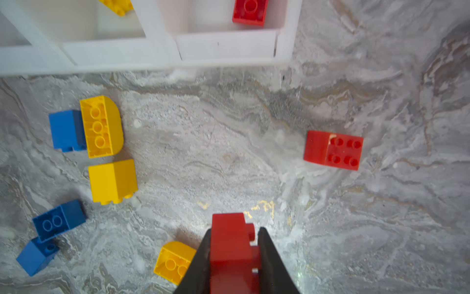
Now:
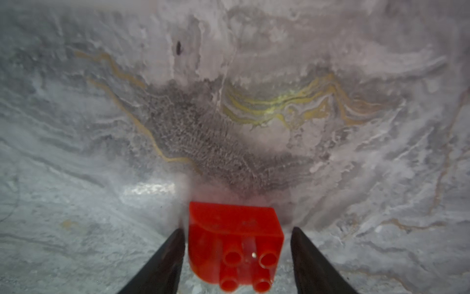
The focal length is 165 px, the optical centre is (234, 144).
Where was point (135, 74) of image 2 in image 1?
[266, 87]
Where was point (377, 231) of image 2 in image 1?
[394, 166]
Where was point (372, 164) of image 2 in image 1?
[378, 123]
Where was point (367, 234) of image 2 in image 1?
[388, 168]
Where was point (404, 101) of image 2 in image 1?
[386, 90]
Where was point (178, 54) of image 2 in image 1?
[283, 79]
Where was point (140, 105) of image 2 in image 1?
[266, 99]
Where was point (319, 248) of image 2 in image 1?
[358, 178]
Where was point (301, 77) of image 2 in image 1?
[334, 84]
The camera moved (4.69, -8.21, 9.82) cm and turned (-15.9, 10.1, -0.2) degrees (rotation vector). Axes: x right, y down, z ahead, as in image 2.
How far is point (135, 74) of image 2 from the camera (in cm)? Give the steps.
Same point in image 1: (266, 87)
Lens distortion: small
With the camera's turn undone = (266, 87) rotated by (15.9, -10.1, 0.2) degrees = (239, 31)
Parallax in x = 239 − 135 = 104 px
Pixels from centre = 239 − 234 = 5 px
Depth = (focal length × move right − pixels from centre × move ahead) / parallax = (165 × 4.69 − 5 × 9.82) / 104 = (773.85 − 49.1) / 104 = 724.75 / 104 = 7.0 cm
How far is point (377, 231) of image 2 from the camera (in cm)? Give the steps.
Same point in image 1: (394, 166)
Lens distortion: small, but non-square pixels can throw off triangulation
Estimated depth ≈ 10.5 cm
